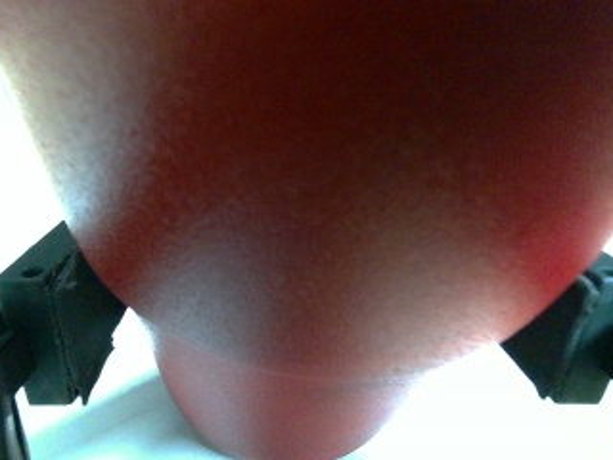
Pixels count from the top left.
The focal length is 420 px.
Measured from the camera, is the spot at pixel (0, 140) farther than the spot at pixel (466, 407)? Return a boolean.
true
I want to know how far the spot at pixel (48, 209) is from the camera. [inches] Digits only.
7.1
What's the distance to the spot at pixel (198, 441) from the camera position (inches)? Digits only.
4.2
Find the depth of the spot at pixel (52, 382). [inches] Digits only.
2.8
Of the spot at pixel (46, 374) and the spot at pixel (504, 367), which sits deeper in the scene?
spot at pixel (504, 367)
